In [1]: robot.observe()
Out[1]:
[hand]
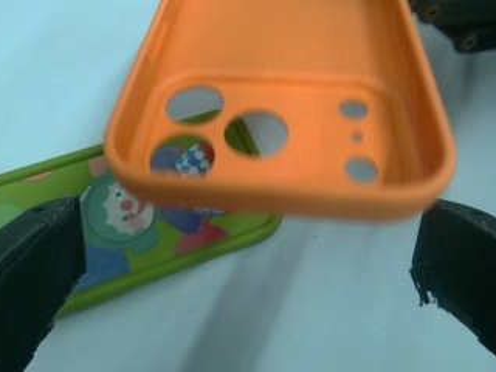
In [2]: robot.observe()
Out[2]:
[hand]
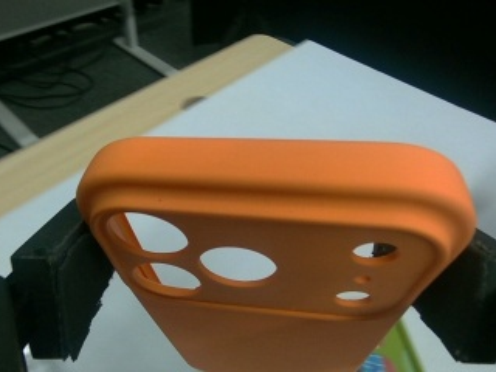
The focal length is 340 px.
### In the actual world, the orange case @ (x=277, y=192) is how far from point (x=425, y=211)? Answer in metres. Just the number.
0.023

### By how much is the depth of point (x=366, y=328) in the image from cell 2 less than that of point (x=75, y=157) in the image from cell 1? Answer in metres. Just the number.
0.077

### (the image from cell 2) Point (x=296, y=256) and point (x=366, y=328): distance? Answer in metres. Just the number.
0.037

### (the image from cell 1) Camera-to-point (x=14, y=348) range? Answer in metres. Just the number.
0.058

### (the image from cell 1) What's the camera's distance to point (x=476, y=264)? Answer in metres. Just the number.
0.075

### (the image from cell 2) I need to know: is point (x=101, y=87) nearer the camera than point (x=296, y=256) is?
No

